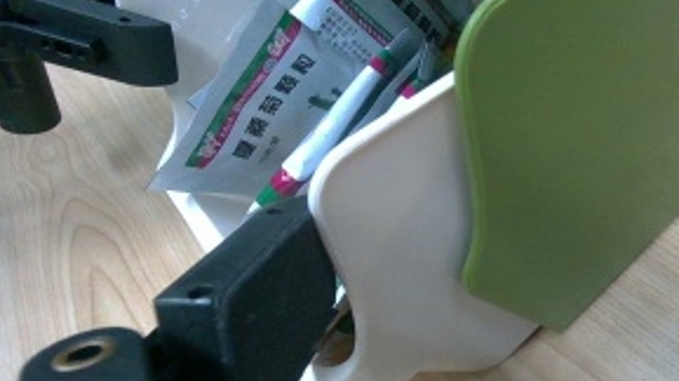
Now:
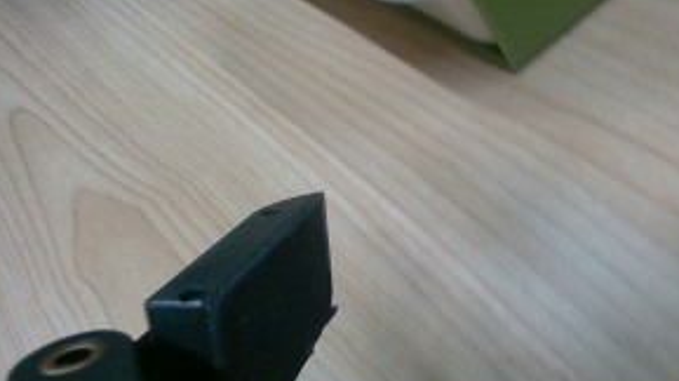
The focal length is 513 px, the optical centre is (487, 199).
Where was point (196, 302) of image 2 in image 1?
on the gripper
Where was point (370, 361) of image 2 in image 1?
out of view
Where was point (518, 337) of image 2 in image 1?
out of view
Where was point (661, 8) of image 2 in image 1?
out of view
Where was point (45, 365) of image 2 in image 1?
on the gripper
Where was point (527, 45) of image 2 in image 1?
[570, 309]
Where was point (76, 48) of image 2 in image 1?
[174, 264]
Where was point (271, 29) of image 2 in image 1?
hidden
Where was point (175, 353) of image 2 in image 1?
on the gripper
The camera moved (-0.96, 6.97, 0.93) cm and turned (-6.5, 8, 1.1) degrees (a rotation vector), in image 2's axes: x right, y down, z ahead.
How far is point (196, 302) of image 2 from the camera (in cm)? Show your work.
In image 1: it moves with the camera, so can't triangulate
Depth ~ 5.9 cm
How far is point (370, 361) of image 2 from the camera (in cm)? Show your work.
In image 1: out of view, so can't triangulate
Depth ~ 12.5 cm
